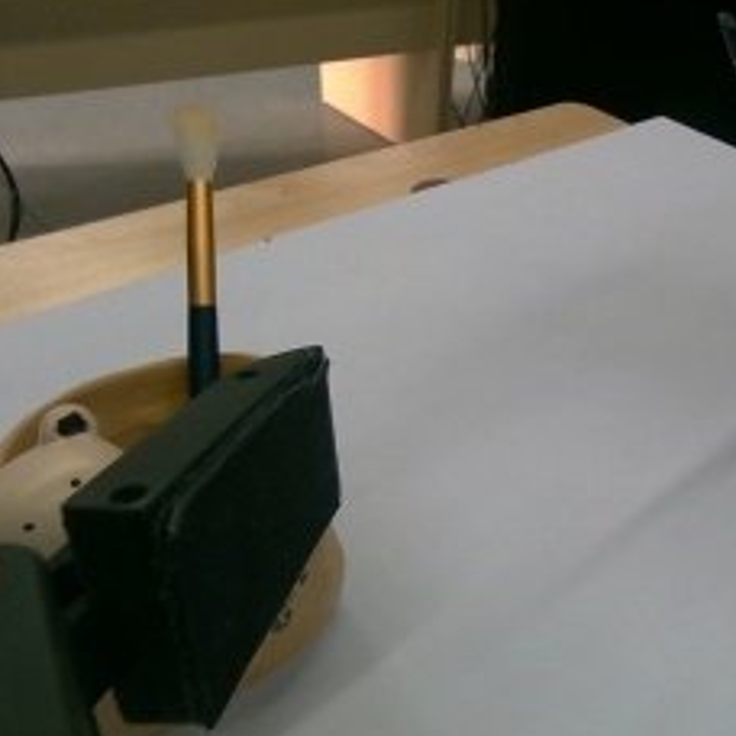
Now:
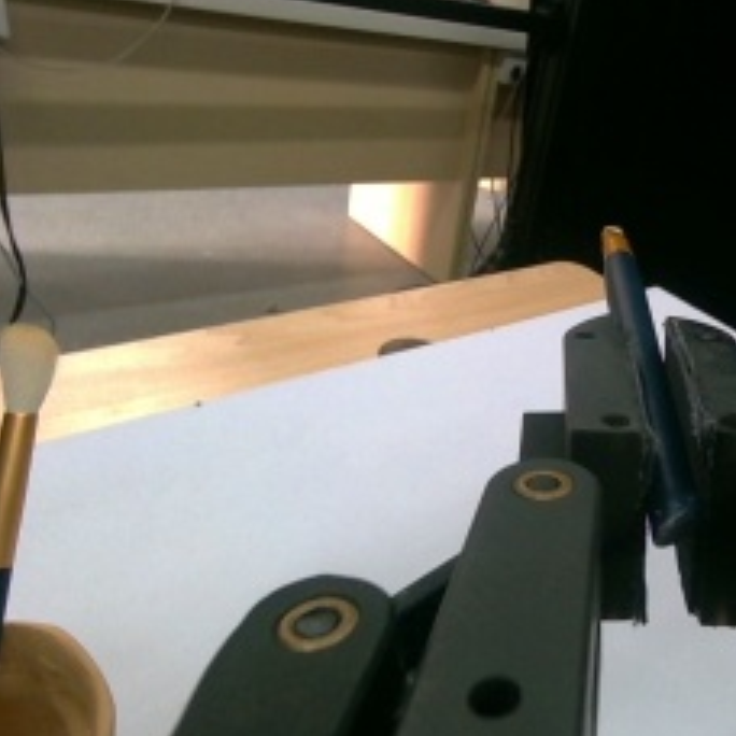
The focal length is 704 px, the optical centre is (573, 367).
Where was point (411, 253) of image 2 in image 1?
[392, 132]
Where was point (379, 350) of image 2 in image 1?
[412, 189]
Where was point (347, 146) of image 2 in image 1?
[315, 21]
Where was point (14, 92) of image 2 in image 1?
out of view
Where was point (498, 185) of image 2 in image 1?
[474, 53]
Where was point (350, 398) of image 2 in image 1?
[401, 227]
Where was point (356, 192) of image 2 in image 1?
[328, 72]
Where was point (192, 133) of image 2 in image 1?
[154, 19]
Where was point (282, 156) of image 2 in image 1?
[251, 37]
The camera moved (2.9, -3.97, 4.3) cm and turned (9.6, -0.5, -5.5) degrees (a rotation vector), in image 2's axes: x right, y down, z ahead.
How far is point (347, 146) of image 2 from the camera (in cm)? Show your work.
Same point in image 1: (315, 21)
Lens distortion: small
Corrected for the turn = (315, 21) rotated by (-9.6, 0.5, 5.5) degrees = (365, 137)
Shift in x = 365 - 347 = 18 px
Pixels from centre = 365 - 573 = -208 px
Depth = (focal length × move right - pixels from centre × move ahead) / shift = (704 × 2.9 - (-208) × 4.3) / 18 = (2041.6 - (-894.4)) / 18 = 2936 / 18 = 163.1 cm
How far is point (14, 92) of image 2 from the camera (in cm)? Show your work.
Same point in image 1: out of view, so can't triangulate
Depth by eye ≈ 116.0 cm
